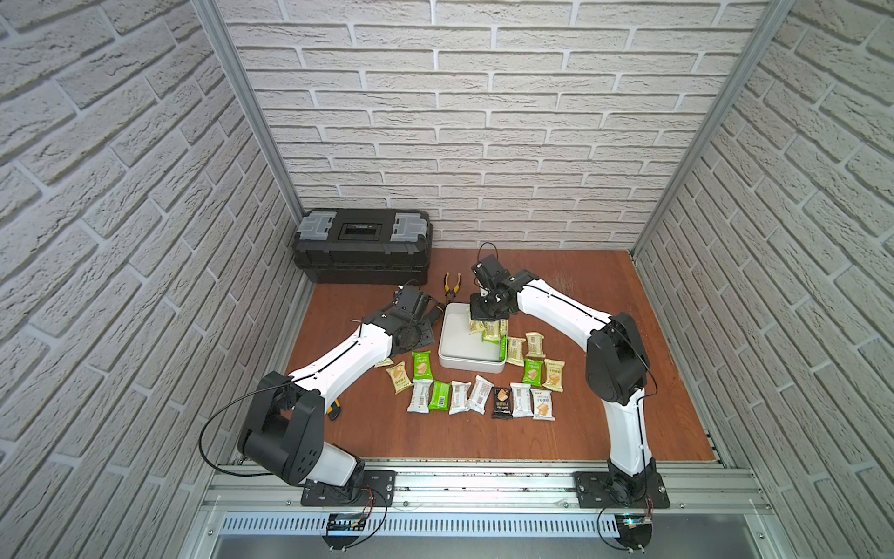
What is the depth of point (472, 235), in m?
1.228
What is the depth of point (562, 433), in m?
0.846
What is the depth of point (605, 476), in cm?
77.0
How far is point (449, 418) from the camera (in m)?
0.859
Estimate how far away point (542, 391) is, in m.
0.895
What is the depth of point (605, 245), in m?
1.257
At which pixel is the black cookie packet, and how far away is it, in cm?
(502, 398), 87.4 cm
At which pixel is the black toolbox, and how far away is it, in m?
(378, 247), 1.007 m
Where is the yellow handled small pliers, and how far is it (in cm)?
(450, 296), 109.2 cm
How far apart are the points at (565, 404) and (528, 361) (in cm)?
14.3
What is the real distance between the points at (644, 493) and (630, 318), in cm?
37.2
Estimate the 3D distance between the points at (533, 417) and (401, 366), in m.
0.372
